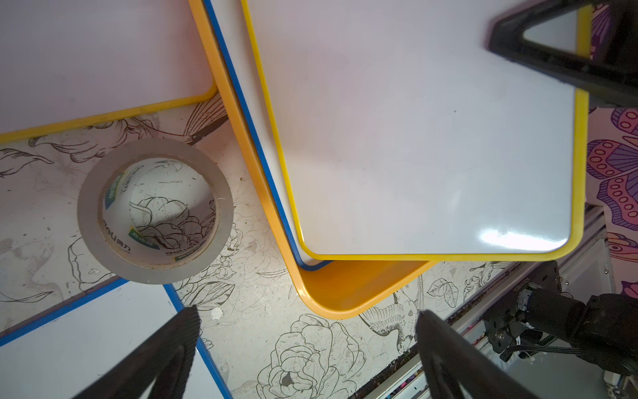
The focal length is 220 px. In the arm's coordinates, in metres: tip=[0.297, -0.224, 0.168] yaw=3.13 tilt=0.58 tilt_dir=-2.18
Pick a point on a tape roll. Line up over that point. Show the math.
Tape roll: pixel (156, 198)
Spot straight below the gripper: (258, 246)
Gap right in the image ≈ -0.093 m
Gap up in the image ≈ 0.049 m
Image right, in the arm's axes = (cos(yaw), sin(yaw)) = (cos(3.13), sin(3.13)) = (-1.000, 0.012)
Image up, in the arm's axes = (-sin(yaw), cos(yaw)) = (-0.012, -1.000)
Move = gap right × image right + gap up × image up = -0.093 × (-1.000, 0.012) + 0.049 × (-0.012, -1.000) = (0.092, -0.050) m
Goal = tip + move = (0.297, -0.224) + (0.092, -0.050) = (0.389, -0.274) m
Length of the move = √(0.092² + (-0.050)²) = 0.105 m
Lined up to begin with (within 0.02 m)? 0.105 ≥ 0.02, so no
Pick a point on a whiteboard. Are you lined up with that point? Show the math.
Whiteboard: pixel (428, 162)
Spot straight below the gripper: (258, 246)
Gap right in the image ≈ 0.092 m
Gap up in the image ≈ 0.071 m
Image right, in the arm's axes = (cos(yaw), sin(yaw)) = (cos(3.13), sin(3.13)) = (-1.000, 0.012)
Image up, in the arm's axes = (-sin(yaw), cos(yaw)) = (-0.012, -1.000)
Move = gap right × image right + gap up × image up = 0.092 × (-1.000, 0.012) + 0.071 × (-0.012, -1.000) = (-0.093, -0.070) m
Goal = tip + move = (0.297, -0.224) + (-0.093, -0.070) = (0.204, -0.294) m
Length of the move = √((-0.093)² + (-0.070)²) = 0.116 m
Lined up (within 0.02 m)? 0.116 ≥ 0.02, so no
